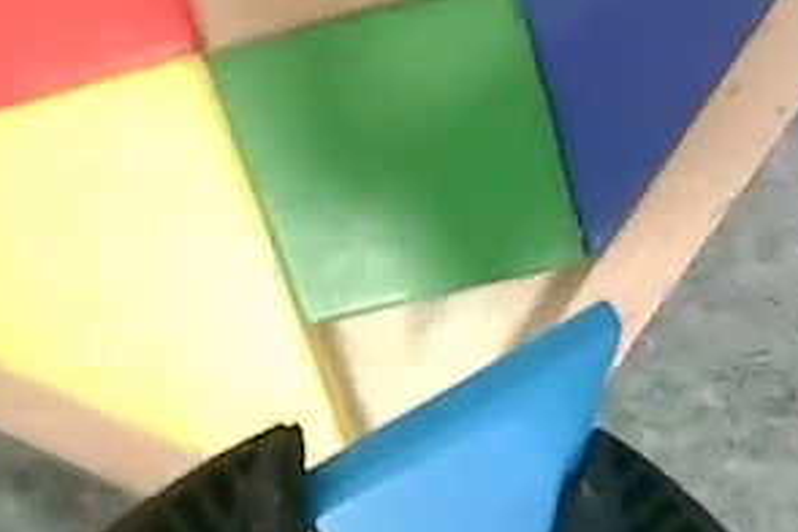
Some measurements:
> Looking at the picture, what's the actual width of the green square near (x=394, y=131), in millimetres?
36 mm wide.
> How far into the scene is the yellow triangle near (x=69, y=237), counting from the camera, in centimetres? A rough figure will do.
Close to 15 cm.
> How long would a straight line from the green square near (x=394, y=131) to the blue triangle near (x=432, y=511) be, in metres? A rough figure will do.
About 0.05 m, straight-line.
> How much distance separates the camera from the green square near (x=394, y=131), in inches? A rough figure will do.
6 in from the camera.
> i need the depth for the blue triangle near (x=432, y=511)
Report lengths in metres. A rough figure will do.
It's about 0.12 m away.
